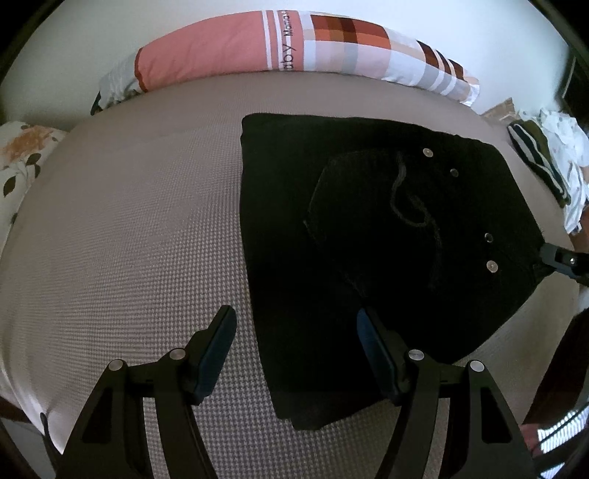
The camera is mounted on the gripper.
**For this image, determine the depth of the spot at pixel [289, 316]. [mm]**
119

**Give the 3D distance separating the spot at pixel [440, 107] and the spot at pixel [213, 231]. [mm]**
545

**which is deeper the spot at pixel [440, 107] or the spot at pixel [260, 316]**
spot at pixel [440, 107]

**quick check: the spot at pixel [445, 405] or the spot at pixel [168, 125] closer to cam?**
spot at pixel [445, 405]

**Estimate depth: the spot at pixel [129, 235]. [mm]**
153

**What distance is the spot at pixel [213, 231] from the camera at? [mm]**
159

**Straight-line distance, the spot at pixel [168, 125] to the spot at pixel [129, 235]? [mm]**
190

